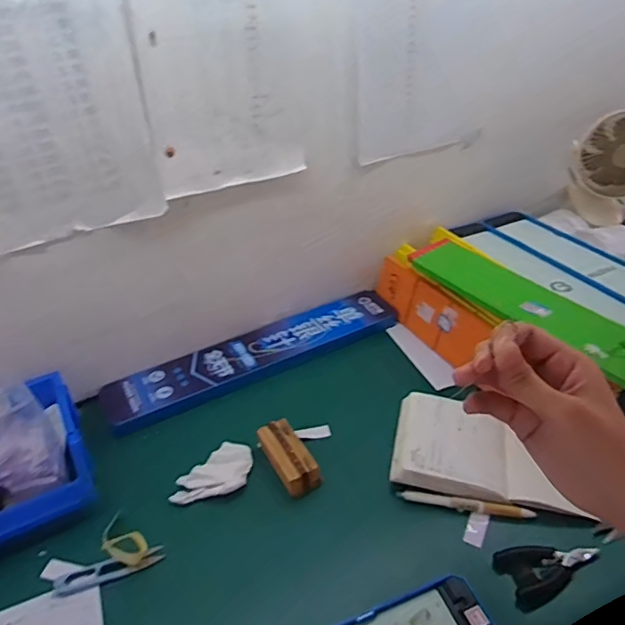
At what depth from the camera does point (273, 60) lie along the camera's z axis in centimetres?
66.0

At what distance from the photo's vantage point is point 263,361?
30.38 inches

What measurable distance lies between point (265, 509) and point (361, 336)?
0.994 feet

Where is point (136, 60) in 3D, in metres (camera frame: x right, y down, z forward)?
(-0.185, -0.265, 0.573)

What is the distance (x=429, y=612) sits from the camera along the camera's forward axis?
0.487m

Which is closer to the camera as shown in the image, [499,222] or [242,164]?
[242,164]

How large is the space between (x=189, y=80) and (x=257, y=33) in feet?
0.335

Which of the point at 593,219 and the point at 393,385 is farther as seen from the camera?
the point at 593,219

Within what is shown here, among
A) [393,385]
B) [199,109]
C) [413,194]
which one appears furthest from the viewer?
[413,194]

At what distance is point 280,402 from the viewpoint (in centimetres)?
71.9

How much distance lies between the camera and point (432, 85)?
76.9 cm

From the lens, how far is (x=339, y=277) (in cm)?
87.5

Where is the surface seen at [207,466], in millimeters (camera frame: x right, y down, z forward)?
(-121, 179, 625)

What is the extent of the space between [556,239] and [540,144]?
165mm

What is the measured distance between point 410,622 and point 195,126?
56.9cm

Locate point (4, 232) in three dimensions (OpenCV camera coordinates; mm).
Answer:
(-329, -85, 585)

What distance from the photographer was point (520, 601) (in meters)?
0.501

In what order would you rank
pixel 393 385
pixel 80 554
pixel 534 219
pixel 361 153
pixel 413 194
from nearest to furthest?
pixel 80 554, pixel 393 385, pixel 361 153, pixel 413 194, pixel 534 219

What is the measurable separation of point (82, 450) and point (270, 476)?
0.209 meters

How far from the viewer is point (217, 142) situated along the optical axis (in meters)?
0.658

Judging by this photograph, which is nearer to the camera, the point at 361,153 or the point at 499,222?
the point at 361,153

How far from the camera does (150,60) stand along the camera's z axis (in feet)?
1.907

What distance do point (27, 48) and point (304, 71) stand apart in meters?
0.312
